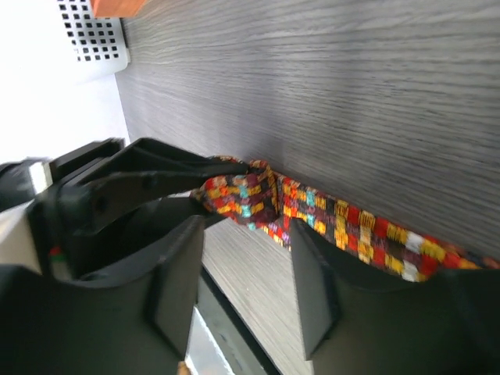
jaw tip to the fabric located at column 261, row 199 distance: 37 mm
